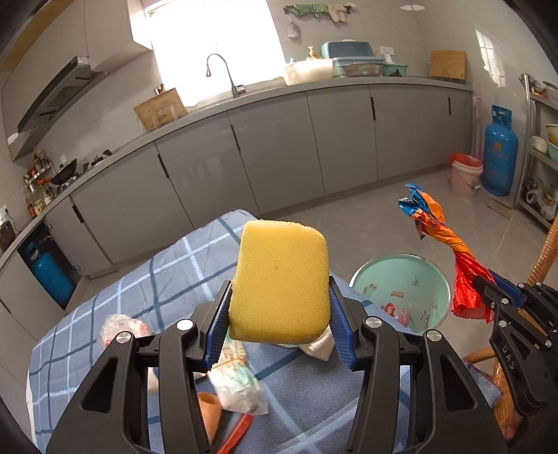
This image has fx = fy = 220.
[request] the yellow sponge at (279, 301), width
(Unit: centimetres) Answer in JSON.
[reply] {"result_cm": 4.8}
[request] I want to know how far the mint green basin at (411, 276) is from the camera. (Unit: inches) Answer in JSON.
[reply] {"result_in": 17.2}
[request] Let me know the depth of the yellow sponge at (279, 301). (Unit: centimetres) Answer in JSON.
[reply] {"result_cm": 9.8}
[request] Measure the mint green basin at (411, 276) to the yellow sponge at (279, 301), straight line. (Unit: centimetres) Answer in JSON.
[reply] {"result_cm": 47.4}
